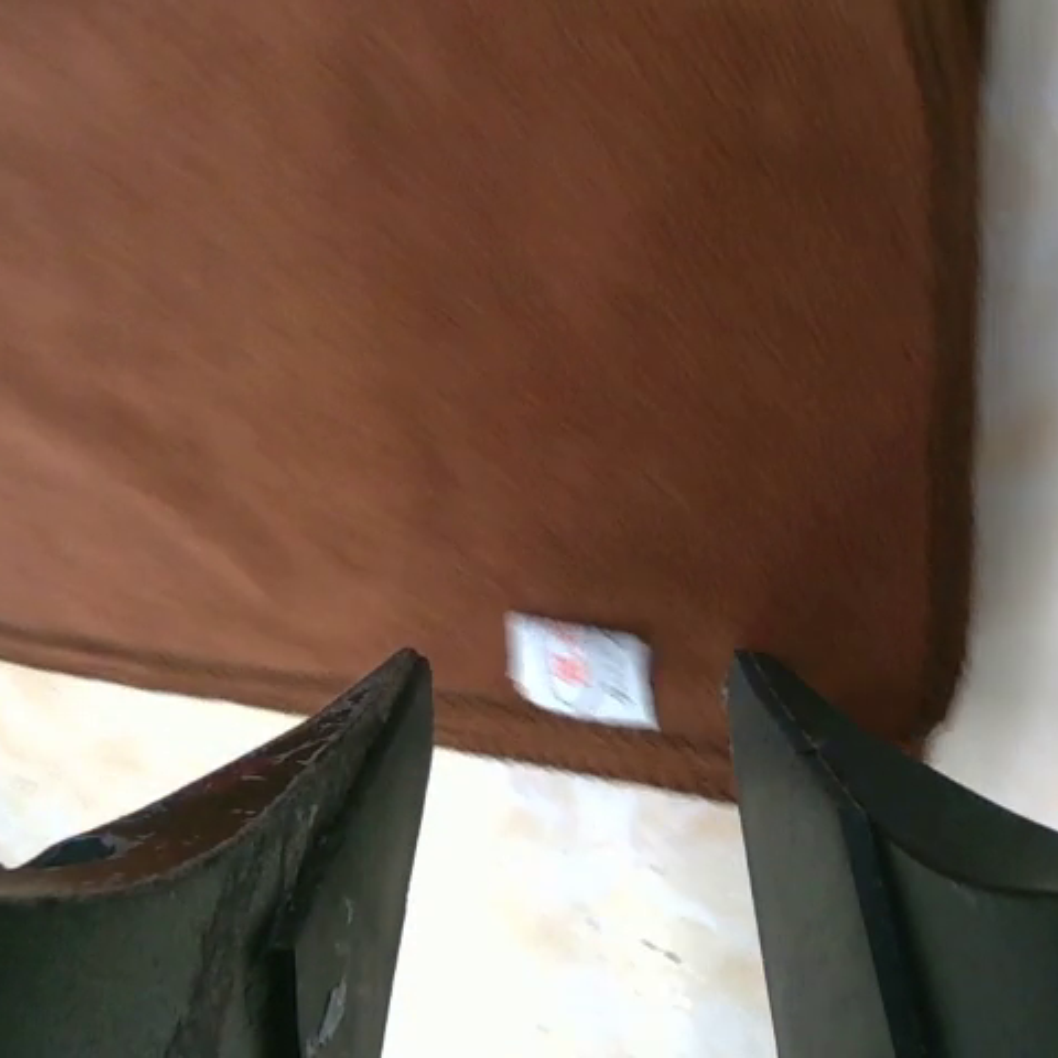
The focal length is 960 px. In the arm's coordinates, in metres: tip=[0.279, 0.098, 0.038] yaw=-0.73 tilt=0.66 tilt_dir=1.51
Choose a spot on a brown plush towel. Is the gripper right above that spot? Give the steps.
Brown plush towel: pixel (270, 336)
Where the gripper would land: (633, 620)
Gap right in the picture ≈ -0.070 m
Gap up in the picture ≈ 0.044 m
Picture right, in the arm's axes = (cos(yaw), sin(yaw)) = (cos(-0.73), sin(-0.73)) = (0.745, -0.667)
Picture up, in the arm's axes = (-sin(yaw), cos(yaw)) = (0.667, 0.745)
Move = gap right * picture right + gap up * picture up = -0.070 * (0.745, -0.667) + 0.044 * (0.667, 0.745) = (-0.023, 0.079) m
Target = tip + move = (0.279, 0.098) + (-0.023, 0.079) = (0.256, 0.177) m
Length of the move = sqrt((-0.023)^2 + 0.079^2) = 0.082 m
Lined up (within 0.02 m)? 0.082 >= 0.02, so no
